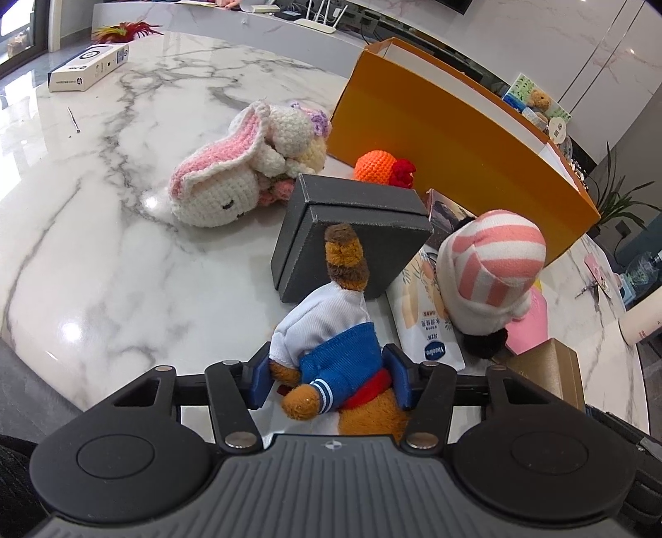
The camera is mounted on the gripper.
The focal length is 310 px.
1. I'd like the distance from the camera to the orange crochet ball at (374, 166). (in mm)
261
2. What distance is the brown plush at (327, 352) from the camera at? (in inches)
4.6
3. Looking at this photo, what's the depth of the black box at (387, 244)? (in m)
0.165
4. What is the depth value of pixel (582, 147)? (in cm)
125.6
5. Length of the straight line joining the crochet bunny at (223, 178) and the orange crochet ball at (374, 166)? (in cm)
14.5
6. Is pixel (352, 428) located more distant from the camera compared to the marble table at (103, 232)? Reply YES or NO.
NO
